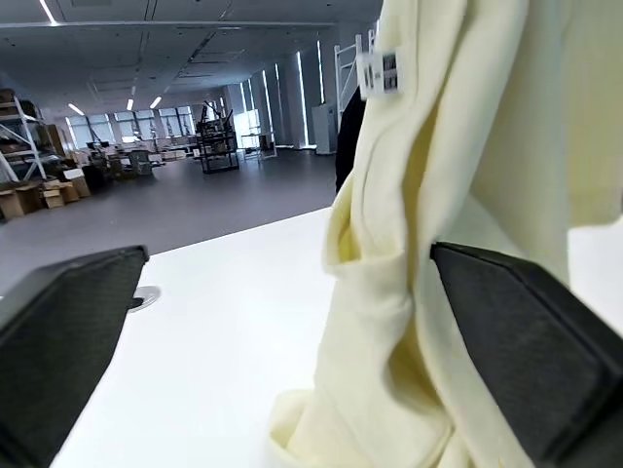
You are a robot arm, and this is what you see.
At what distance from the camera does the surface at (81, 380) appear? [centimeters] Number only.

7.0

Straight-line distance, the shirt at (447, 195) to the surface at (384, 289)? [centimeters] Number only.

3.5

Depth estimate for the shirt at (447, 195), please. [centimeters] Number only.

8.7

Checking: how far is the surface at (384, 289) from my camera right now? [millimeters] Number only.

98

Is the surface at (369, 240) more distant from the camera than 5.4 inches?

No.

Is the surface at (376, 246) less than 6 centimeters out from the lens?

No.

